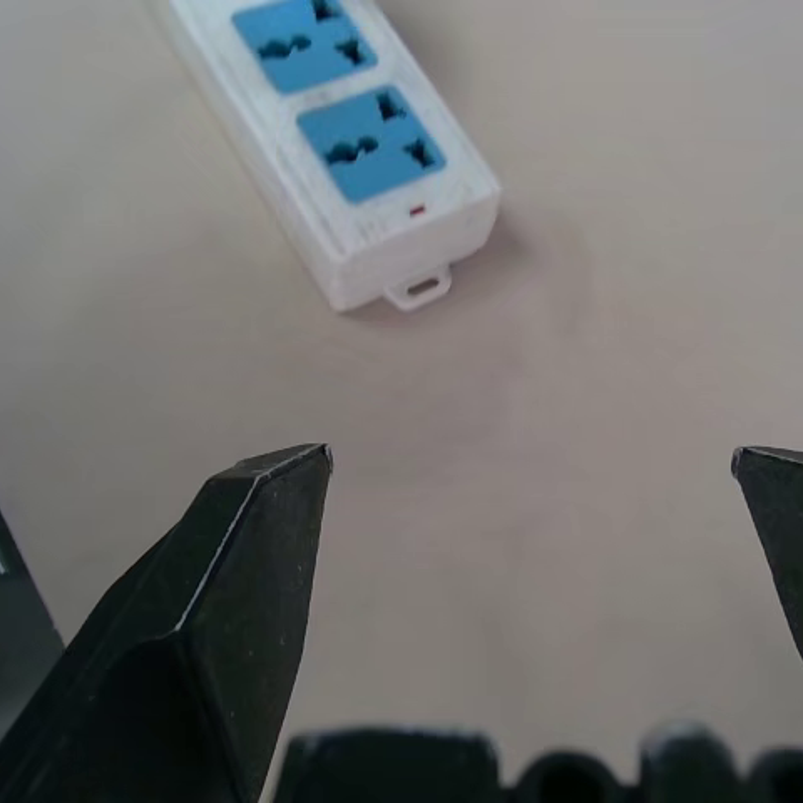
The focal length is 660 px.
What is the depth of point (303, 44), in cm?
21.2
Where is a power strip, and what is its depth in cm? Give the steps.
Location: (383, 196)
Endpoints: (256, 178), (424, 77)
Apparent span = sqrt((424 - 256)^2 + (178 - 77)^2) = 196 px
Physical span ≈ 6.3 cm
Depth = focal length * physical span / apparent span = 660 * 6.3 / 196 = 21.2 cm
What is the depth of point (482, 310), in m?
0.23
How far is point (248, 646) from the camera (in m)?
0.07
